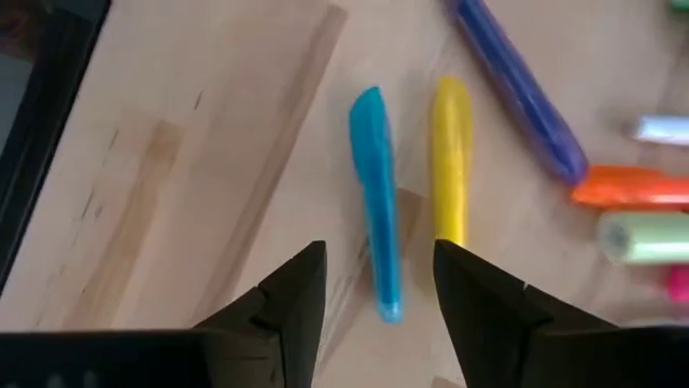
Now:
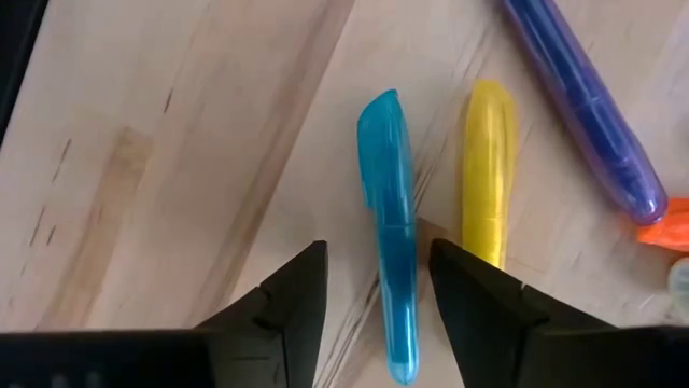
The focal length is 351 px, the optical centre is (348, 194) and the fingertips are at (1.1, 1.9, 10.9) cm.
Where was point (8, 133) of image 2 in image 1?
[67, 124]
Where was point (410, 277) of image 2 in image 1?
[394, 237]
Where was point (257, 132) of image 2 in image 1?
[269, 124]
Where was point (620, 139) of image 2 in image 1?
[552, 123]
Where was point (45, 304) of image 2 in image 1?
[91, 271]
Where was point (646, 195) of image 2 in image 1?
[573, 163]
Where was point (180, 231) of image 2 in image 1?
[206, 205]
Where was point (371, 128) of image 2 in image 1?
[360, 119]
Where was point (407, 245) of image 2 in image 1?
[391, 213]
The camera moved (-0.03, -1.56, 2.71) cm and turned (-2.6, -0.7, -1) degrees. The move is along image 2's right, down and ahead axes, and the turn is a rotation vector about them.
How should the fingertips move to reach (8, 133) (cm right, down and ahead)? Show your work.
Match in image 1: (67, 124)
Lens distortion: small
Corrected for the turn = (67, 124) rotated by (2.6, 0.7, 1) degrees = (72, 103)
Parallax in x = 72 - 8 = 64 px
Pixels from centre = 72 - 348 = -276 px
Depth = (focal length * move right - pixels from centre * move ahead) / parallax = (351 * (-0.03) - (-276) * 2.71) / 64 = (-10.53 - (-747.96)) / 64 = 737.43 / 64 = 11.5 cm
Right of the camera: about -11.3 cm
Down from the camera: about -2.0 cm
Offset = (right, down, depth) - fingertips = (-11.3, -2.0, 11.5) - (1.1, 1.9, 10.9) = (-12.4, -3.9, 0.6) cm
Would closing now pinch that exact spot? no
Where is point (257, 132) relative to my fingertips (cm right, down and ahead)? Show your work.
Match in image 1: (269, 124)
Lens distortion: small
Corrected for the turn = (269, 124) rotated by (2.6, 0.7, 1) degrees = (274, 106)
Parallax in y = 106 - 132 = -26 px
Pixels from centre = 106 - 194 = -88 px
Depth = (focal length * move down - pixels from centre * move ahead) / parallax = (351 * (-1.56) - (-88) * 2.71) / (-26) = (-547.56 - (-238.48)) / (-26) = -309.08 / (-26) = 11.9 cm
Right of the camera = (x - centre x) * depth / focal length = (257 - 348) * 11.9 / 351 = -3.1 cm
Down from the camera = (y - centre y) * depth / focal length = (132 - 194) * 11.9 / 351 = -2.1 cm
Offset = (right, down, depth) - fingertips = (-3.1, -2.1, 11.9) - (1.1, 1.9, 10.9) = (-4.2, -4.0, 1.0) cm
Would closing now pinch that exact spot? no
